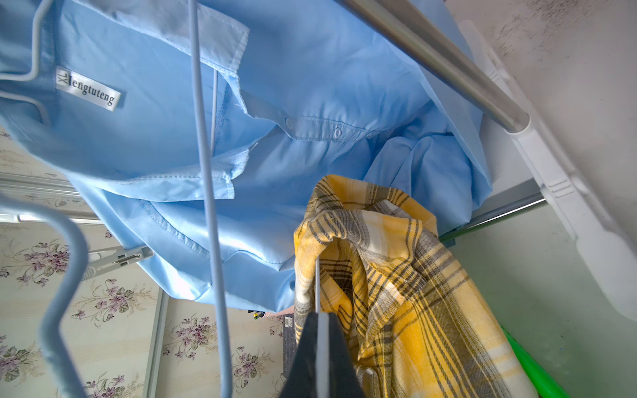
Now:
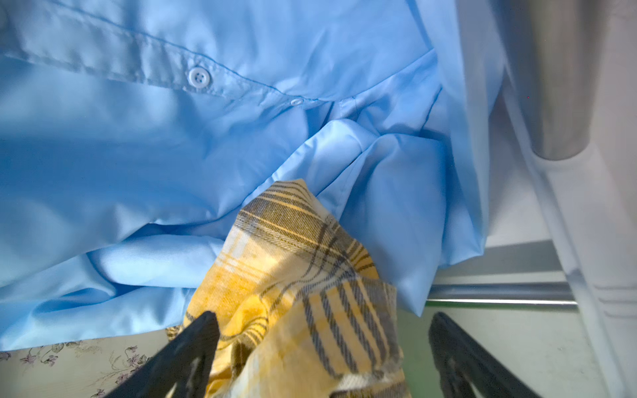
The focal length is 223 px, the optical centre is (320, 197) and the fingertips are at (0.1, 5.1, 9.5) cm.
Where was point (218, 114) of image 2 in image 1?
[332, 150]
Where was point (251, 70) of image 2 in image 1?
[357, 122]
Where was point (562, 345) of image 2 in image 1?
[554, 231]
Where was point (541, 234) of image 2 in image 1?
[528, 175]
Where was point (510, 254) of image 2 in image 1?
[515, 191]
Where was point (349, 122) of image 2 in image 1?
[398, 137]
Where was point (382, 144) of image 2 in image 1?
[423, 143]
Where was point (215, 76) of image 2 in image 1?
[343, 130]
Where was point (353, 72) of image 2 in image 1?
[399, 110]
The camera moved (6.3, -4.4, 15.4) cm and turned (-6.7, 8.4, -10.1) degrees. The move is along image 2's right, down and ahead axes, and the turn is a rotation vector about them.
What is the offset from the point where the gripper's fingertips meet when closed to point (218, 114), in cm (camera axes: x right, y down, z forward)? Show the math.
Match in image 1: (332, 150)
Lens distortion: small
Corrected for the turn = (332, 150) rotated by (6.7, -8.4, 10.1) degrees = (310, 122)
Shift in x = 310 - 218 = 92 px
Pixels from centre = 310 - 320 = -10 px
Depth = (focal length * move right - pixels from centre * move ahead) / shift = (223 * 6.3 - (-10) * 15.4) / 92 = (1404.9 - (-154)) / 92 = 1558.9 / 92 = 16.9 cm
Right of the camera: about -7.7 cm
Down from the camera: about -5.9 cm
From the fingertips = (right, down, depth) - fingertips = (-7.7, -5.9, 16.9) - (0.1, 5.1, 9.5) = (-7.8, -11.0, 7.4) cm
Between the fingers? no
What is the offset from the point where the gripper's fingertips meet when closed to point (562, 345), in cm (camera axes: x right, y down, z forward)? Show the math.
Match in image 1: (554, 231)
Lens distortion: small
Corrected for the turn = (554, 231) rotated by (6.7, -8.4, 10.1) degrees = (485, 234)
Shift in y = 234 - 345 = -111 px
Pixels from centre = 234 - 197 = 37 px
Depth = (focal length * move down - pixels from centre * move ahead) / shift = (223 * (-4.4) - 37 * 15.4) / (-111) = (-981.2 - 569.8) / (-111) = -1551 / (-111) = 14.0 cm
Right of the camera: about 15.2 cm
Down from the camera: about 8.7 cm
From the fingertips = (right, down, depth) - fingertips = (15.2, 8.7, 14.0) - (0.1, 5.1, 9.5) = (15.1, 3.6, 4.5) cm
Between the fingers? no
